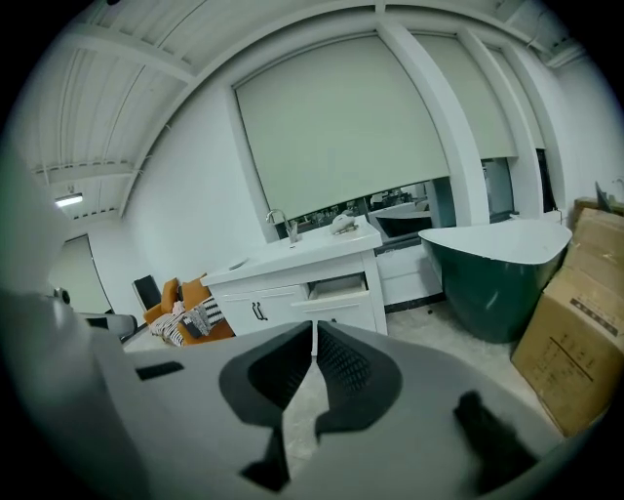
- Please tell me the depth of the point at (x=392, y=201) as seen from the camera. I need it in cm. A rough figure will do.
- about 167 cm
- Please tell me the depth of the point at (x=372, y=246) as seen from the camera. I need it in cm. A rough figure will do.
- about 51 cm
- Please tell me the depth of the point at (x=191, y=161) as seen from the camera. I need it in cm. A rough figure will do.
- about 118 cm
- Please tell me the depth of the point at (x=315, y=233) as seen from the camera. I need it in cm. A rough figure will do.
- about 103 cm
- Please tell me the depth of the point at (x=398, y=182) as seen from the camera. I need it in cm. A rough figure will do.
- about 102 cm
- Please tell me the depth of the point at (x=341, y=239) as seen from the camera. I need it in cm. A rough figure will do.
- about 71 cm
